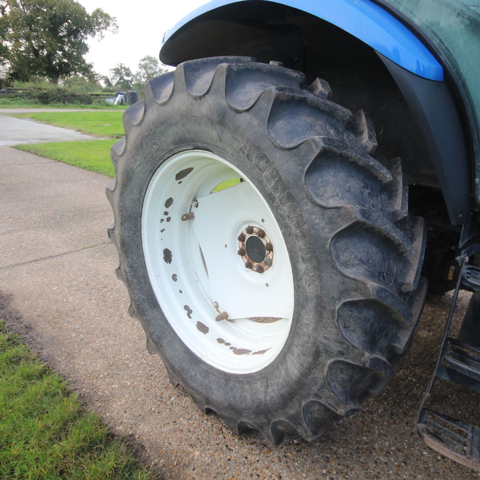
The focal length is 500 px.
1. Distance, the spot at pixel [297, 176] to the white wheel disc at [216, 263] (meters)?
0.83 m
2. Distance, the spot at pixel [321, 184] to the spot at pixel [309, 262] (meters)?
0.22 m
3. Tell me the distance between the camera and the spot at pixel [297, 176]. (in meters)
1.39 m
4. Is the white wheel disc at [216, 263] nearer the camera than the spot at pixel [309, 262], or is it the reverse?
The spot at pixel [309, 262]
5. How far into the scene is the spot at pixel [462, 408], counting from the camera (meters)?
2.02 m
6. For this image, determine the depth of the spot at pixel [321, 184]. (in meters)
1.38 m
